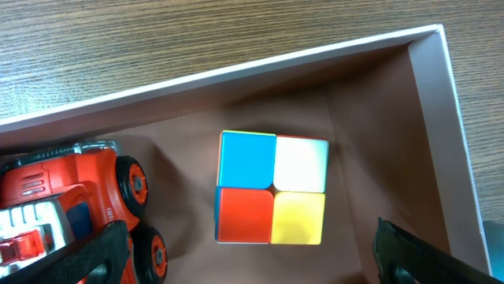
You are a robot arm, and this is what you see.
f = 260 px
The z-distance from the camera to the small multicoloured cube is 11.7 cm.
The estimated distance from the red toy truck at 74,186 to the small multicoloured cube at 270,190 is 8.5 cm.
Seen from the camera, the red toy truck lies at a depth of 10.9 cm.
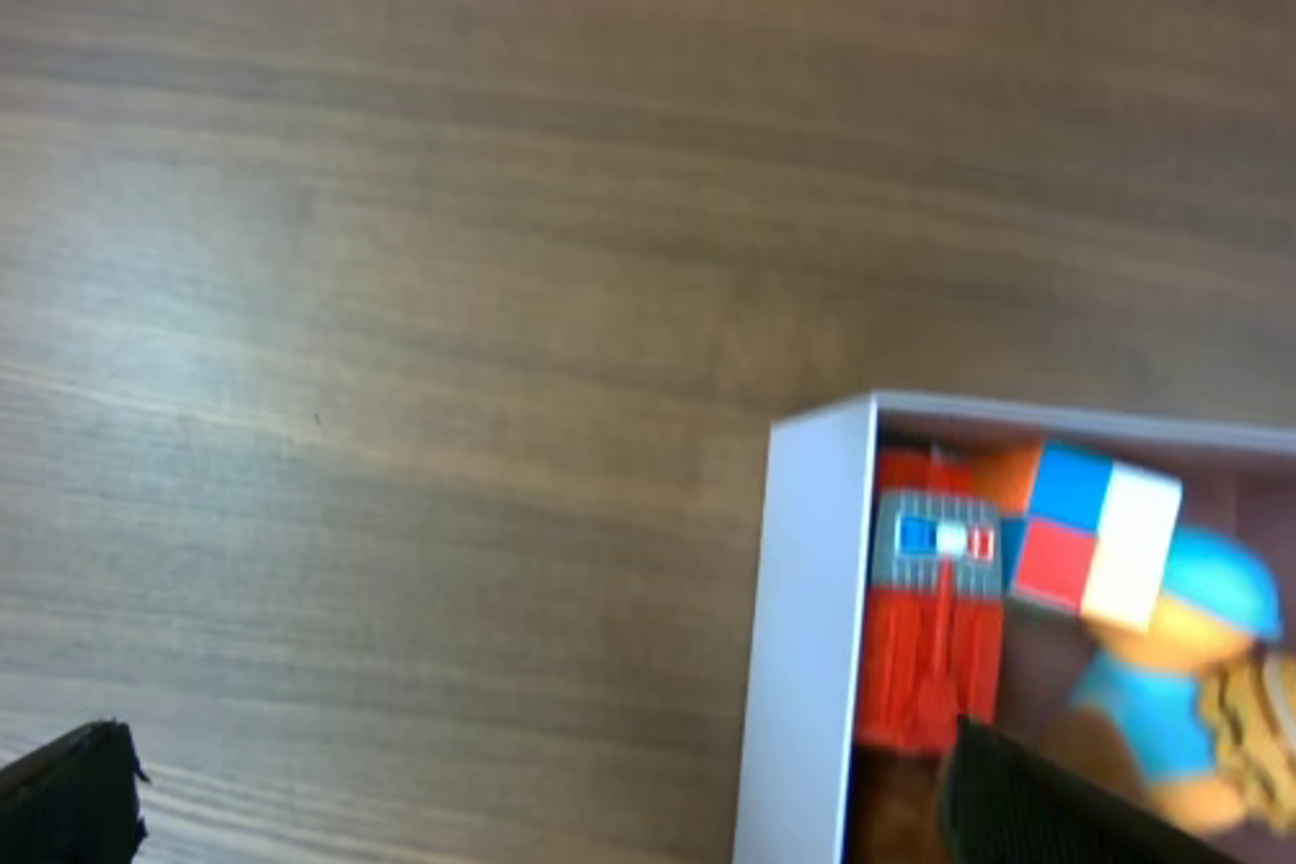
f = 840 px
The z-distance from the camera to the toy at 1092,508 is 27.2 cm.
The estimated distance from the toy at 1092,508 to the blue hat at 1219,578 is 5.0 cm.
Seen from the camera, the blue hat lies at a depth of 27.4 cm.
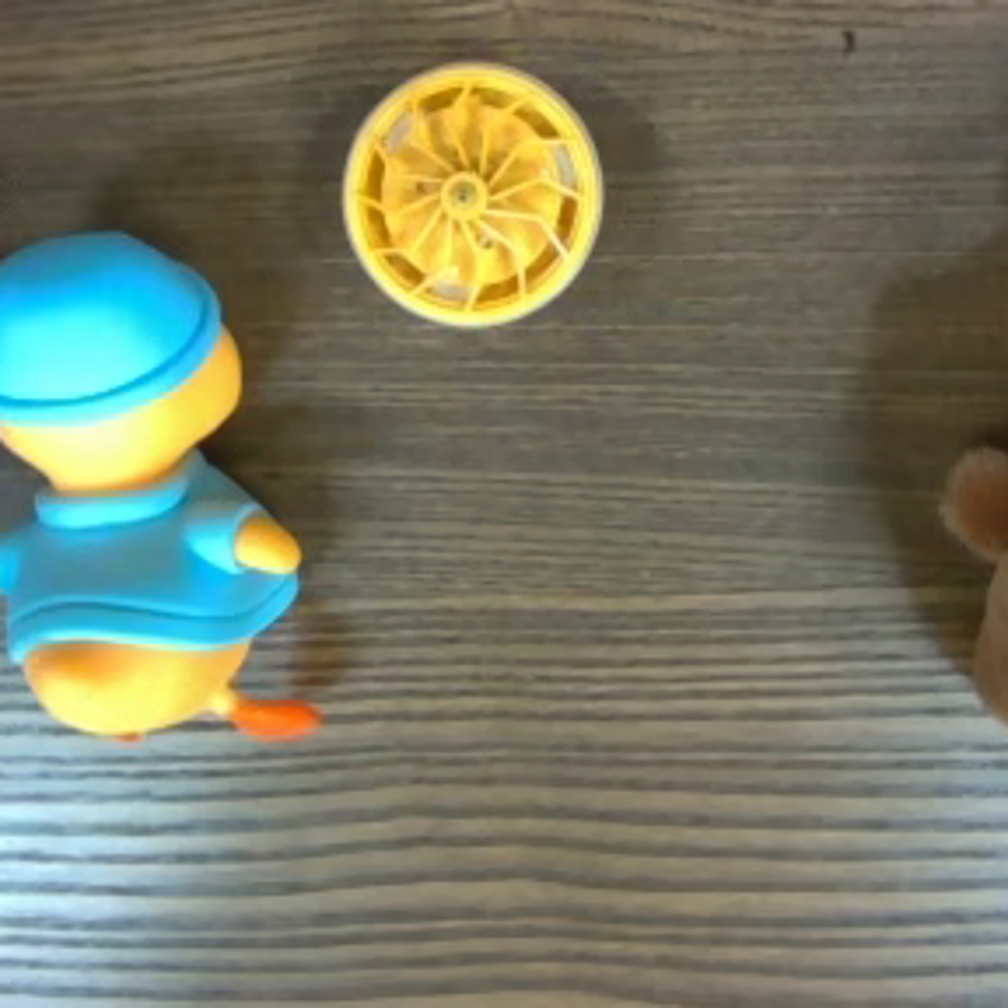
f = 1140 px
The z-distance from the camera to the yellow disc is 22.4 cm.
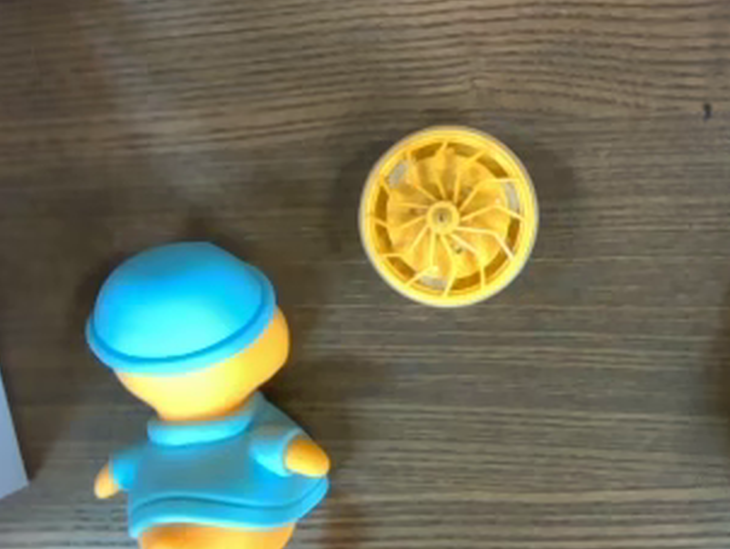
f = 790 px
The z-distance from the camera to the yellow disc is 22.5 cm.
